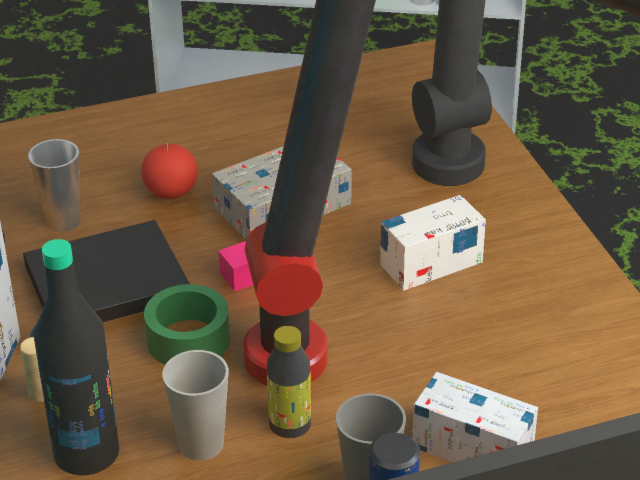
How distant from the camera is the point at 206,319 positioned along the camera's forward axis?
6.438 feet

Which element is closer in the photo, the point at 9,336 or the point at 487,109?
the point at 9,336

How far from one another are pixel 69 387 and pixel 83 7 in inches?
103.56

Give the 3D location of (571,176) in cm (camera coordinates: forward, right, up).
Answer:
(354.1, 57.4, 14.5)

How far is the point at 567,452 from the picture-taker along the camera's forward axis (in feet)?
4.586

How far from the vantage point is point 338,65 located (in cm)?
162.3

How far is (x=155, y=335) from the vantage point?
74.24 inches

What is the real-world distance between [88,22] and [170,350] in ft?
7.758

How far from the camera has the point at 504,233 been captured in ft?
6.905

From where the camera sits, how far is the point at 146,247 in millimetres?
2050

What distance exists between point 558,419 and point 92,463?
545 mm

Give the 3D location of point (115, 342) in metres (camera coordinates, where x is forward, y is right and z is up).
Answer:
(1.940, -0.256, -0.128)

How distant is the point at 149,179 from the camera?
84.08 inches

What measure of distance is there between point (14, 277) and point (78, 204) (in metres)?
0.140

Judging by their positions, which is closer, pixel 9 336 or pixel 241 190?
pixel 9 336

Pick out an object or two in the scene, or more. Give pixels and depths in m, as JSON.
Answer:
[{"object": "cup", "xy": [57, 182], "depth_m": 2.056}]

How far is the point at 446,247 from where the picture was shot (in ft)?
6.577
